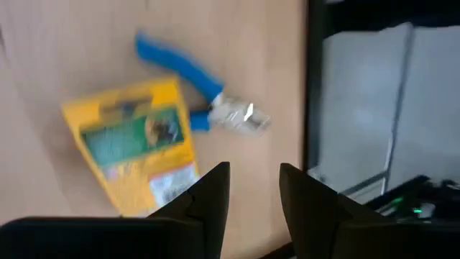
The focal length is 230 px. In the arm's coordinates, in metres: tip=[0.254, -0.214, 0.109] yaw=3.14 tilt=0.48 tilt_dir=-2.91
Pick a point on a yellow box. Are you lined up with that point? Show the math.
Yellow box: at (128, 122)
Spot straight below the gripper: (189, 128)
Offset right in the image ~ -0.048 m
Offset up in the image ~ 0.015 m
Image right, in the arm's axes = (cos(yaw), sin(yaw)) = (cos(3.14), sin(3.14)) = (-1.000, 0.002)
Image up, in the arm's axes = (-sin(yaw), cos(yaw)) = (-0.002, -1.000)
Move = offset right * image right + offset up * image up = -0.048 * (-1.000, 0.002) + 0.015 * (-0.002, -1.000) = (0.048, -0.015) m
Target = tip + move = (0.254, -0.214) + (0.048, -0.015) = (0.302, -0.229) m
Distance to move = sqrt(0.048**2 + (-0.015)**2) = 0.050 m
Lined up (within 0.02 m)? 0.050 >= 0.02, so no
